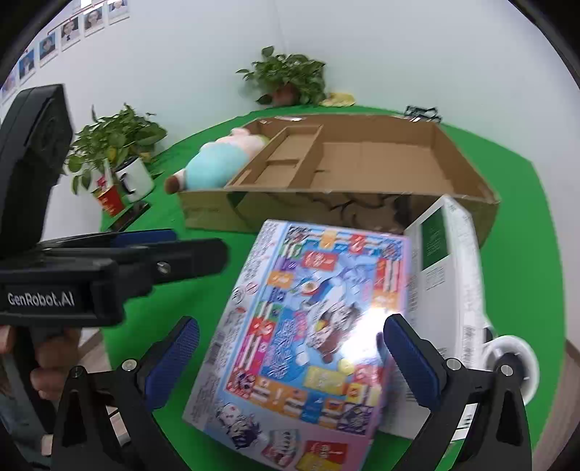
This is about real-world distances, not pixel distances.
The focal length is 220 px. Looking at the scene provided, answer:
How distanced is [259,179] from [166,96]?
99.3 centimetres

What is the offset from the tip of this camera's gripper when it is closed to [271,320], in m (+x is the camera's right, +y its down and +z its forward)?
(-0.017, 0.020, 0.053)

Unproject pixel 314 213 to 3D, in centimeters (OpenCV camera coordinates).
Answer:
(3.0, -5.0, 28.2)

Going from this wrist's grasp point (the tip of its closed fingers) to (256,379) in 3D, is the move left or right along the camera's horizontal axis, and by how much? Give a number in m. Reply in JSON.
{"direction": "left", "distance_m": 0.028}

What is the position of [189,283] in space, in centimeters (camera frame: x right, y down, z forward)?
(-14.3, 4.3, 29.0)

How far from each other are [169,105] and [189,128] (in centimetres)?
18.4

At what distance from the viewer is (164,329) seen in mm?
243

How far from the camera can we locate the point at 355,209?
259 mm

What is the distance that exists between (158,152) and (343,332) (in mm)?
1226

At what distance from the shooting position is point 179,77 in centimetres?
78.6

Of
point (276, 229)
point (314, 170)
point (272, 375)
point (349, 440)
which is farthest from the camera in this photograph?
point (314, 170)

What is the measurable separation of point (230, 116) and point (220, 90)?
0.18m

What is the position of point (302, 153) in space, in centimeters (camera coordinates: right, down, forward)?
(2.3, -18.7, 39.6)

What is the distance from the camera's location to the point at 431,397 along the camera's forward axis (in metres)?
0.06

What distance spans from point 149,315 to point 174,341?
22.8cm

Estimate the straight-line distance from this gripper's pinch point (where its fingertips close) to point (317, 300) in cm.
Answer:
5.7

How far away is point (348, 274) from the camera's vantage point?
187 mm

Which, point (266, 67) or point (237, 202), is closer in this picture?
point (237, 202)

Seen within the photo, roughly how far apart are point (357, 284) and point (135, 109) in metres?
1.23

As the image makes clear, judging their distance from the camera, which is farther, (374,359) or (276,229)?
(276,229)

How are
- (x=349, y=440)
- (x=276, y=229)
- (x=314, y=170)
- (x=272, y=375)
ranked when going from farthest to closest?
(x=314, y=170)
(x=276, y=229)
(x=272, y=375)
(x=349, y=440)

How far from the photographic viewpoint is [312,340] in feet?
0.54

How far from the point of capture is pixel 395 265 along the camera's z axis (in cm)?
18.0

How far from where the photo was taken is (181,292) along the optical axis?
28.1 cm

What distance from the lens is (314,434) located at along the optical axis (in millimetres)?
124

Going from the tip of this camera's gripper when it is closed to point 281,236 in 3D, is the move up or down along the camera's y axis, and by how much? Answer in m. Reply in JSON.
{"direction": "up", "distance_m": 0.053}

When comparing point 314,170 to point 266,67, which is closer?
point 314,170
